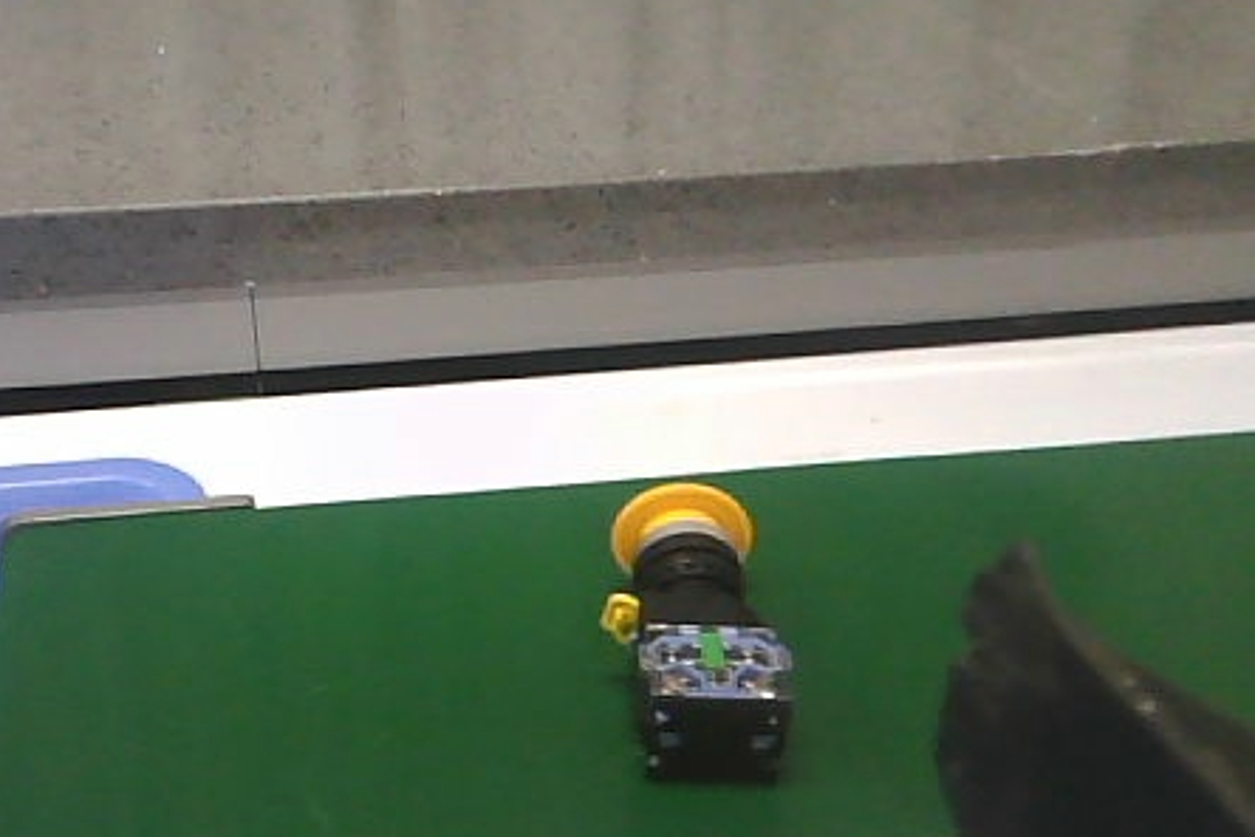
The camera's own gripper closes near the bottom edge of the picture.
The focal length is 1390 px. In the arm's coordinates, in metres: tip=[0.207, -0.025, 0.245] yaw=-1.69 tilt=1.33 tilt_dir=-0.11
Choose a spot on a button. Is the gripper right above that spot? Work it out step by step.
Button: pixel (696, 646)
Where the gripper would land: below the image
Offset right in the image ≈ 0.064 m
Offset up in the image ≈ 0.169 m
Image right, in the arm's axes = (cos(yaw), sin(yaw)) = (cos(-1.69), sin(-1.69)) = (-0.119, -0.993)
Image up, in the arm's axes = (-sin(yaw), cos(yaw)) = (0.993, -0.119)
Move = offset right · image right + offset up · image up = 0.064 · (-0.119, -0.993) + 0.169 · (0.993, -0.119) = (0.160, -0.084) m
Goal = tip + move = (0.207, -0.025) + (0.160, -0.084) = (0.367, -0.109) m
Distance to move = √(0.160² + (-0.084)²) = 0.181 m
Lined up (within 0.02 m)? 0.181 ≥ 0.02, so no
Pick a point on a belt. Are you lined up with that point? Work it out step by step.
Belt: pixel (332, 688)
Where the gripper would land: below the image
Offset right in the image ≈ -0.025 m
Offset up in the image ≈ 0.185 m
Image right, in the arm's axes = (cos(yaw), sin(yaw)) = (cos(-1.69), sin(-1.69)) = (-0.119, -0.993)
Image up, in the arm's axes = (-sin(yaw), cos(yaw)) = (0.993, -0.119)
Move = offset right · image right + offset up · image up = -0.025 · (-0.119, -0.993) + 0.185 · (0.993, -0.119) = (0.187, 0.003) m
Goal = tip + move = (0.207, -0.025) + (0.187, 0.003) = (0.394, -0.022) m
Distance to move = √(0.187² + 0.003²) = 0.187 m
Lined up (within 0.02 m)? 0.187 ≥ 0.02, so no
